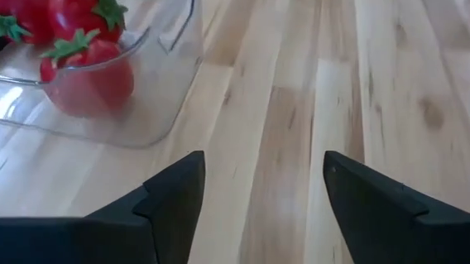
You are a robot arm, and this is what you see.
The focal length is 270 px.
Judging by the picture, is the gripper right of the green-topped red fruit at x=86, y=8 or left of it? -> right
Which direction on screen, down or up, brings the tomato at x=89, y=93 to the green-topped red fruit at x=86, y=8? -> up
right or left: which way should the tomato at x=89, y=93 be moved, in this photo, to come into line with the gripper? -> right
